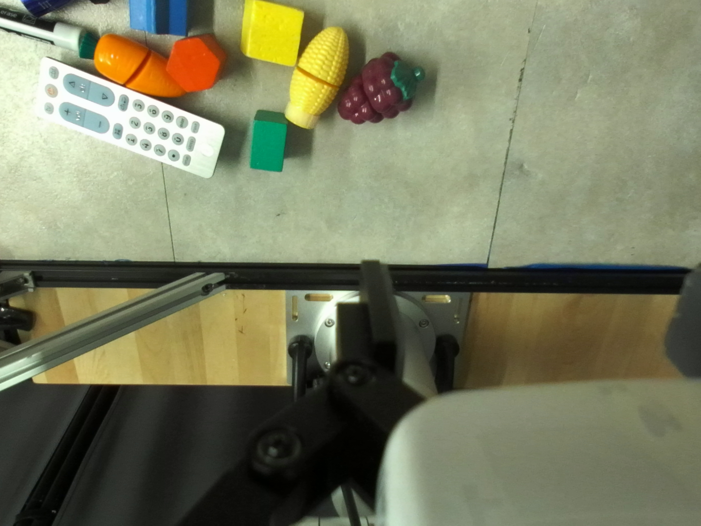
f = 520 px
1. Locate the remote first; is the toy corn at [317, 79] on its left or right side in the image?
right
2. Do you think the remote is narrow enough for the gripper fingers if they open to 2.1 centimetres? Write 1 for yes and 0 for no.
0
3. Is the toy corn too wide relative to a 6.5 centimetres gripper opening? Write 1 for yes and 0 for no.
0
